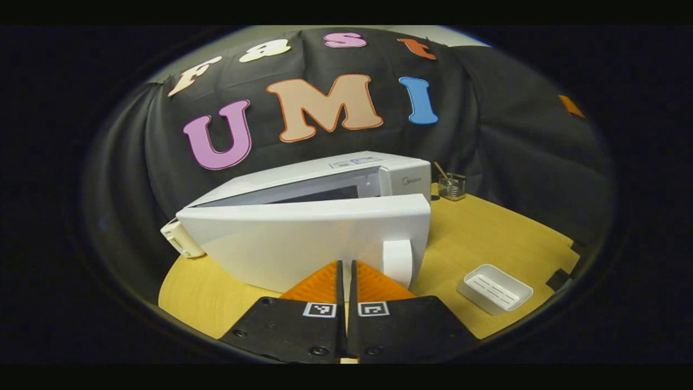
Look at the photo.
point (x=292, y=94) z distance from camera: 463 millimeters.
point (x=419, y=240) z distance from camera: 132 millimeters.
point (x=428, y=274) z distance from camera: 275 millimeters.
point (x=436, y=251) z distance from camera: 328 millimeters.
point (x=313, y=246) z distance from camera: 147 millimeters.
